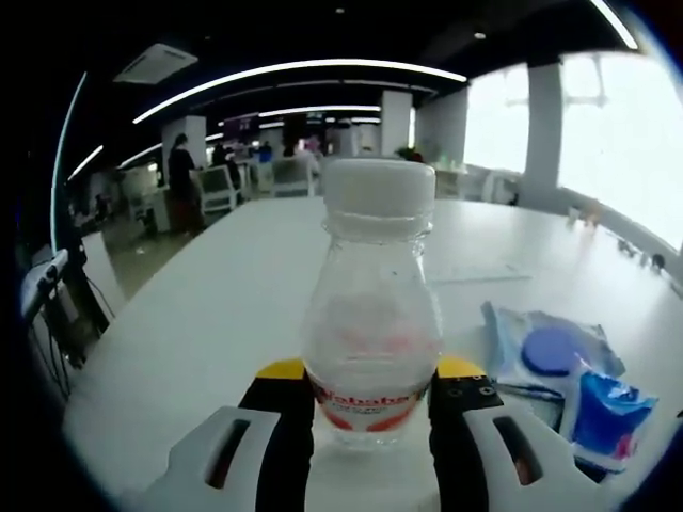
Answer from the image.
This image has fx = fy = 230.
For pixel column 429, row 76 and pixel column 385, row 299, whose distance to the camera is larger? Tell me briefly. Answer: Farther: pixel column 429, row 76
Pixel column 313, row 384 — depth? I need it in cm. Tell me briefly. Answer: Around 8.4 centimetres.
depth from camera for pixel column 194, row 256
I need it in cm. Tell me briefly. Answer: Roughly 38.6 centimetres.
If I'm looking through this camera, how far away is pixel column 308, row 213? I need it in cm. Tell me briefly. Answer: Looks like 63.5 centimetres.
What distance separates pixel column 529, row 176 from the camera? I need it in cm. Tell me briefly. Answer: 215.2 centimetres.
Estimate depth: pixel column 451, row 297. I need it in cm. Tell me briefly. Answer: Its depth is about 29.6 centimetres.
